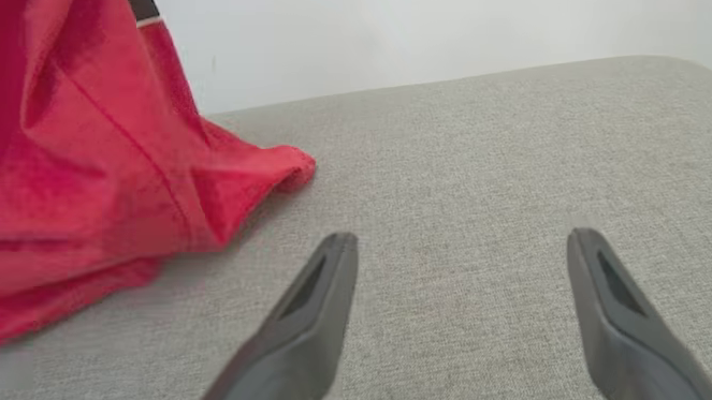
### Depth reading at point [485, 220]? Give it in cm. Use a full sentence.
In this image, the depth of point [485, 220] is roughly 27.9 cm.

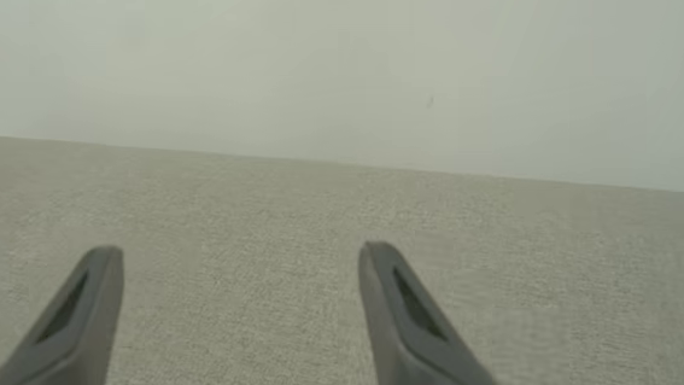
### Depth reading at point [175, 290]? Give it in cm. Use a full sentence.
In this image, the depth of point [175, 290] is roughly 29.8 cm.

